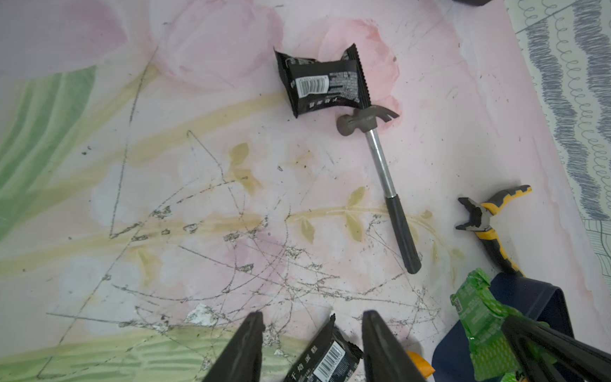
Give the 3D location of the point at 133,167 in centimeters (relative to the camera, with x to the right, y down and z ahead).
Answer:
(-10.9, -1.4, 15.4)

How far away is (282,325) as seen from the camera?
0.190 metres

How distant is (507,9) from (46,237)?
63.8 centimetres

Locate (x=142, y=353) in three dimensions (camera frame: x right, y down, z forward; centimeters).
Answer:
(-10.2, 9.5, 15.1)

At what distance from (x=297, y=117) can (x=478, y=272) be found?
0.728 ft

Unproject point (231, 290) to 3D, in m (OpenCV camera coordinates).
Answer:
(-0.054, 0.068, 0.175)

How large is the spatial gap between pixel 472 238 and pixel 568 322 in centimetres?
15.1

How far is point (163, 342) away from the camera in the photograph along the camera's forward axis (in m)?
0.156

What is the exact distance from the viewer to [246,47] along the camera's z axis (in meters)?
0.187

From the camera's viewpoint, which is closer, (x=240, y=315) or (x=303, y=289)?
(x=240, y=315)

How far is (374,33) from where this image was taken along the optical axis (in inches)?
9.68

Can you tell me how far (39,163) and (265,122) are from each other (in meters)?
0.133

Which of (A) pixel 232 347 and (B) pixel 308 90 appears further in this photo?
(B) pixel 308 90

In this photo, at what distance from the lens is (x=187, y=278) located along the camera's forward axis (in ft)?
0.536

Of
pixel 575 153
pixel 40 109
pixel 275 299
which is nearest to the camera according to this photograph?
pixel 40 109

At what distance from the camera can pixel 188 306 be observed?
16.3 centimetres

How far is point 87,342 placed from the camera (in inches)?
5.52

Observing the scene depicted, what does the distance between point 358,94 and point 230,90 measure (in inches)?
4.21

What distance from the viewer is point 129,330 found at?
0.488 feet

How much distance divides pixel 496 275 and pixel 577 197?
36.7 cm

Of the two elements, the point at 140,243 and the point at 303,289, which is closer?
the point at 140,243

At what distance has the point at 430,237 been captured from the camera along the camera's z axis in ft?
0.880

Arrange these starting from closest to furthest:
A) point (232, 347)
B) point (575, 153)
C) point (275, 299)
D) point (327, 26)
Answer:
point (232, 347) < point (275, 299) < point (327, 26) < point (575, 153)
